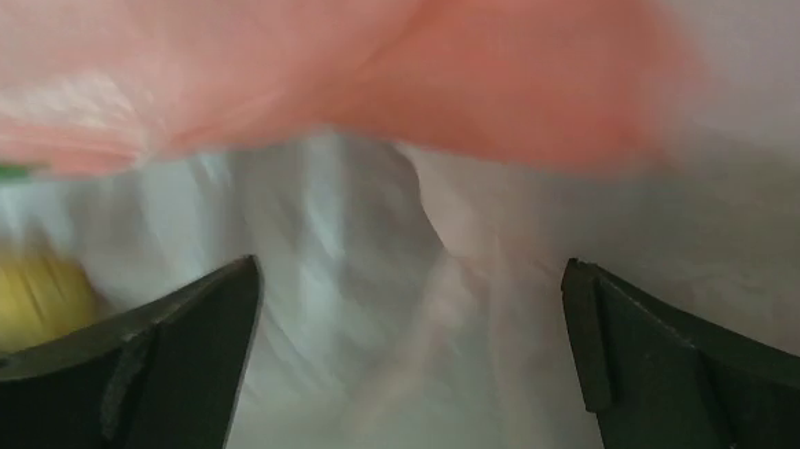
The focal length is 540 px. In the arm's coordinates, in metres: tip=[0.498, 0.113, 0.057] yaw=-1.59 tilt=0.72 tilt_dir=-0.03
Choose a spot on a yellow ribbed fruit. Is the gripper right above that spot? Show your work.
Yellow ribbed fruit: pixel (37, 297)
Where the gripper would land: (413, 259)
Gap right in the image ≈ -0.118 m
Gap up in the image ≈ -0.012 m
Image right, in the arm's axes = (cos(yaw), sin(yaw)) = (cos(-1.59), sin(-1.59)) = (-0.019, -1.000)
Image up, in the arm's axes = (-sin(yaw), cos(yaw)) = (1.000, -0.019)
Move = gap right × image right + gap up × image up = -0.118 × (-0.019, -1.000) + (-0.012) × (1.000, -0.019) = (-0.010, 0.118) m
New position = tip + move = (0.498, 0.113) + (-0.010, 0.118) = (0.488, 0.231) m
Distance to move = √((-0.010)² + 0.118²) = 0.118 m
Lined up (within 0.02 m)? 0.118 ≥ 0.02, so no
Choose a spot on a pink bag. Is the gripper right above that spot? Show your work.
Pink bag: pixel (175, 21)
Where the gripper would land: (413, 259)
Gap right in the image ≈ -0.071 m
Gap up in the image ≈ 0.073 m
Image right, in the arm's axes = (cos(yaw), sin(yaw)) = (cos(-1.59), sin(-1.59)) = (-0.019, -1.000)
Image up, in the arm's axes = (-sin(yaw), cos(yaw)) = (1.000, -0.019)
Move = gap right × image right + gap up × image up = -0.071 × (-0.019, -1.000) + 0.073 × (1.000, -0.019) = (0.074, 0.070) m
New position = tip + move = (0.498, 0.113) + (0.074, 0.070) = (0.572, 0.183) m
Distance to move = √(0.074² + 0.070²) = 0.102 m
Lined up (within 0.02 m)? 0.102 ≥ 0.02, so no
